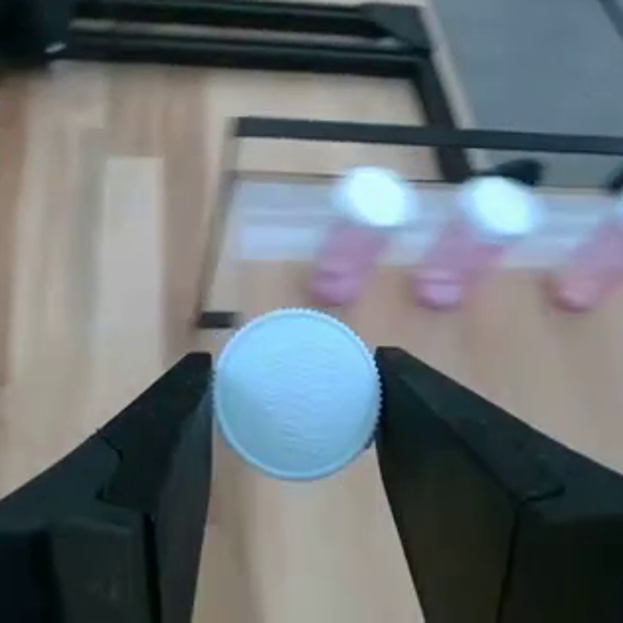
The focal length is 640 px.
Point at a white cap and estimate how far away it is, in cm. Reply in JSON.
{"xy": [293, 374], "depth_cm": 9.9}
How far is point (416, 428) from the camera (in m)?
0.083
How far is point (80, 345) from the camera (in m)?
0.403
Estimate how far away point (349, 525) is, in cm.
22.3
